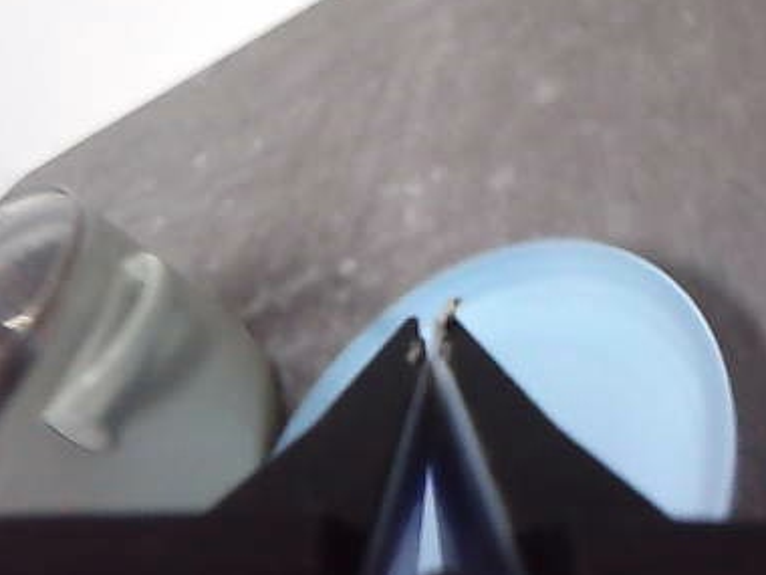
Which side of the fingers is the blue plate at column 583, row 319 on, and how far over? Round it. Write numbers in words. Right: six centimetres.
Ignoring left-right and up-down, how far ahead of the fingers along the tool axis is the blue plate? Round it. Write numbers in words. Twenty centimetres.
